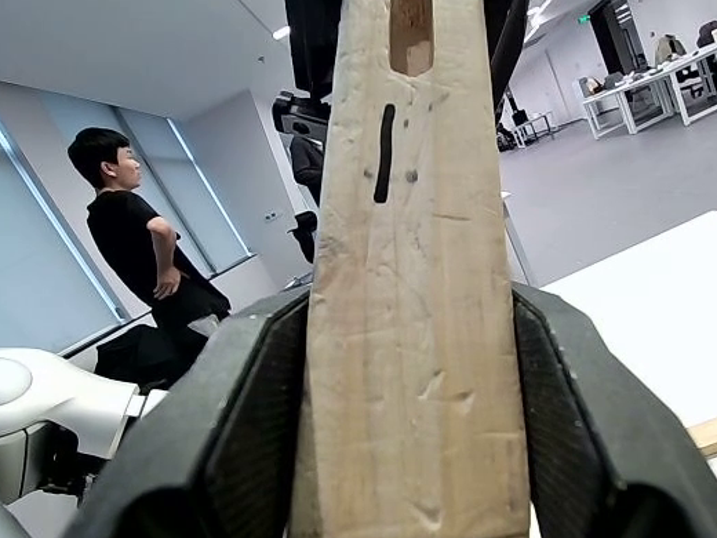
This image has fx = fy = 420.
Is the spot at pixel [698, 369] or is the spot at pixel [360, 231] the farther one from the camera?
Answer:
the spot at pixel [698, 369]
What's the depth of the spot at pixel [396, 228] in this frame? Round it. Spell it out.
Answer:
eight centimetres
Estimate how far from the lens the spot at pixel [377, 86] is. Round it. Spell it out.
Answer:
nine centimetres
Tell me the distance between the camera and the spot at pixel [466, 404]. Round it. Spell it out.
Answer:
seven centimetres
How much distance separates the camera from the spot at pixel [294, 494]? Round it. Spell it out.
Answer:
seven centimetres
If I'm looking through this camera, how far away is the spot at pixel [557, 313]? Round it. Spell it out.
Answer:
seven centimetres
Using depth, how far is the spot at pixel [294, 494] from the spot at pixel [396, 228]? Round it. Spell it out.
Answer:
five centimetres
